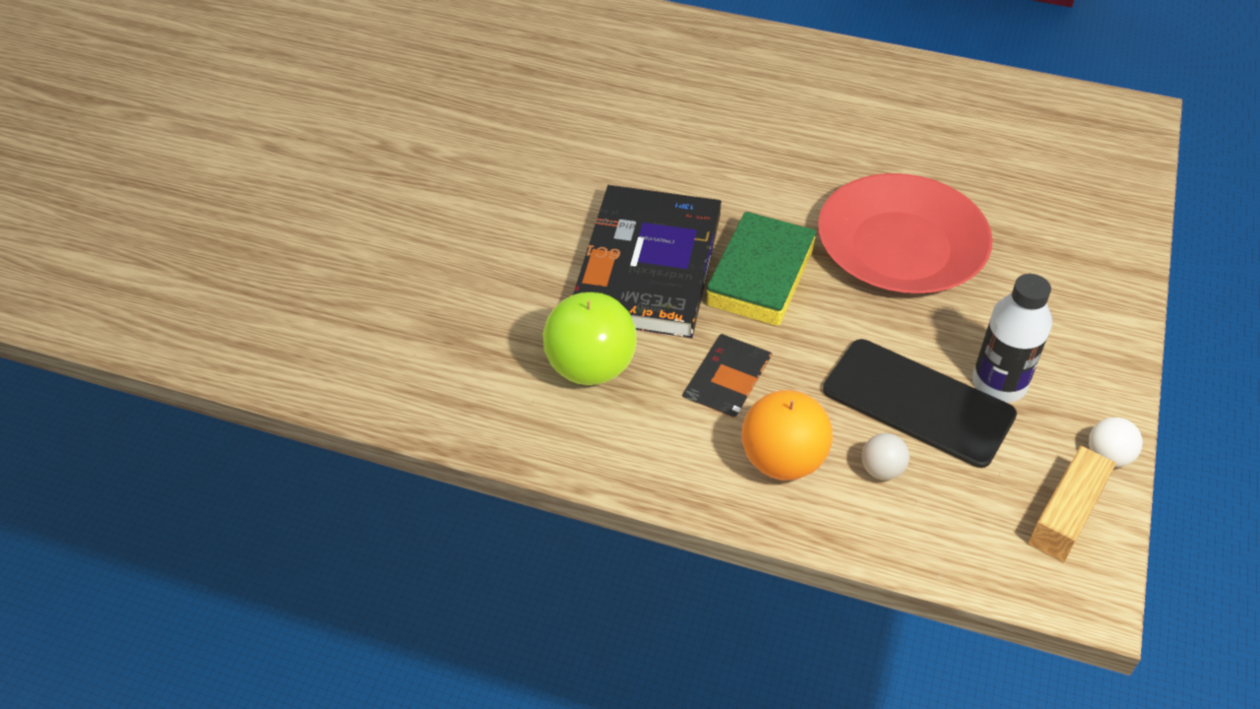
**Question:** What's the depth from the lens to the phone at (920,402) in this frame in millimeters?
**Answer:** approx. 1134mm

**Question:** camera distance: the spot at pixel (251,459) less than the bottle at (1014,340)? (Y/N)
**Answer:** N

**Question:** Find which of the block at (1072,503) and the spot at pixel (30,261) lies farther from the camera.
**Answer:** the spot at pixel (30,261)

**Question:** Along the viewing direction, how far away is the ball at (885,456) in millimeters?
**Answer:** approx. 1061mm

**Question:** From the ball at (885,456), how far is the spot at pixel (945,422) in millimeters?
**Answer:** approx. 90mm

